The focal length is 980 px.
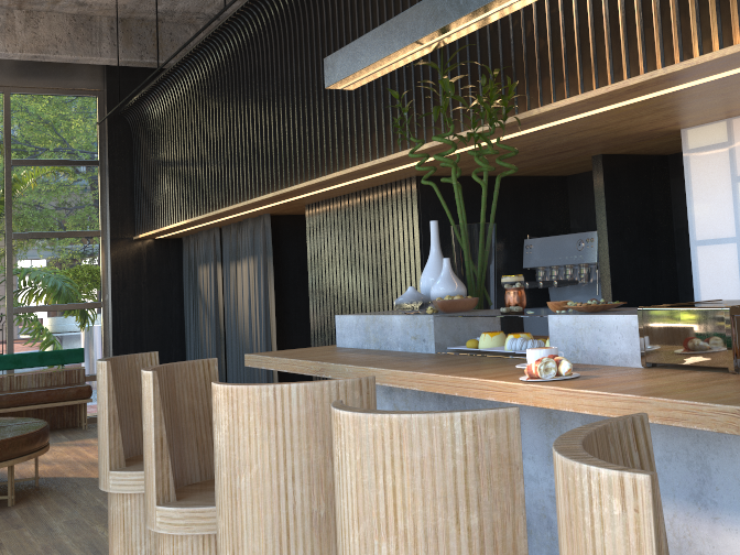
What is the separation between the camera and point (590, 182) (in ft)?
21.9

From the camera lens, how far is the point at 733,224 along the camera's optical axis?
14.8 ft

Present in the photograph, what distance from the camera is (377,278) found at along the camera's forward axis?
705 centimetres

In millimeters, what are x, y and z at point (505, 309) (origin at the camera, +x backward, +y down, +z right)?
(-3599, 121, 499)

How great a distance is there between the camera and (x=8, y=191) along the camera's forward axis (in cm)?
1145

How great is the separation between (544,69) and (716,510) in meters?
2.25

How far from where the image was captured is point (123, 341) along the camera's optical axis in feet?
38.5

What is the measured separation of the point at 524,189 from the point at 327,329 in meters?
2.09

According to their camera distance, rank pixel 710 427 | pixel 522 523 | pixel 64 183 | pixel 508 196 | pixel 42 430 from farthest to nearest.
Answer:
pixel 64 183
pixel 42 430
pixel 508 196
pixel 710 427
pixel 522 523

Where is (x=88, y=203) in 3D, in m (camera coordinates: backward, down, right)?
(-11.84, -0.88, -3.19)

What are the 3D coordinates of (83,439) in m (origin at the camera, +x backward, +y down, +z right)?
(-10.38, 1.56, -2.77)

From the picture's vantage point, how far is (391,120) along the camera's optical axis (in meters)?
5.54

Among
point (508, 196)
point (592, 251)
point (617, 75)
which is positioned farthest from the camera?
point (508, 196)

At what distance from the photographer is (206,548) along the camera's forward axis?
3.12 meters

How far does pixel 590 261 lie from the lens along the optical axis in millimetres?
5883

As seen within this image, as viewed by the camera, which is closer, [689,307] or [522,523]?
[522,523]

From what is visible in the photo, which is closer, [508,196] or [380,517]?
[380,517]

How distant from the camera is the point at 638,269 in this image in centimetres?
579

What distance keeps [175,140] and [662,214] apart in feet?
18.6

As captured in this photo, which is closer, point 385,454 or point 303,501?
point 385,454

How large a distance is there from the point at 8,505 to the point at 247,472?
5373 mm

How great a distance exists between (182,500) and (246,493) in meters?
0.83

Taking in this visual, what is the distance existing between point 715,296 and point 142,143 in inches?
321
